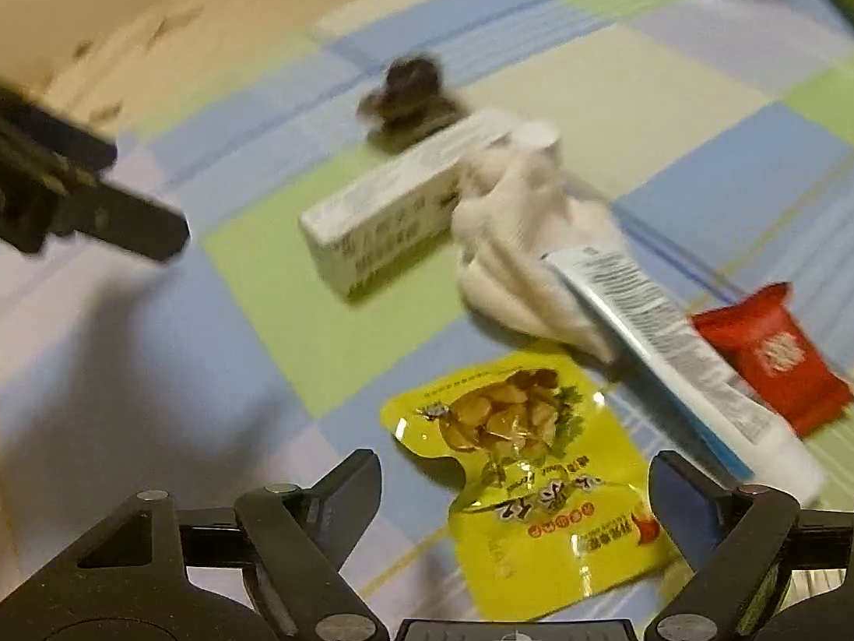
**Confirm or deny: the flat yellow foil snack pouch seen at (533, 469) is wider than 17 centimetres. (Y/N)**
N.

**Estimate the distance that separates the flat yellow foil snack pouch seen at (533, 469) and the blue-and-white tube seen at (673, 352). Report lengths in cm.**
6.8

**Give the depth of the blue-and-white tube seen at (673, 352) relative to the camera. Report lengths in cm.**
21.4

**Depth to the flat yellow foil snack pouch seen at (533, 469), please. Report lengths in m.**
0.203

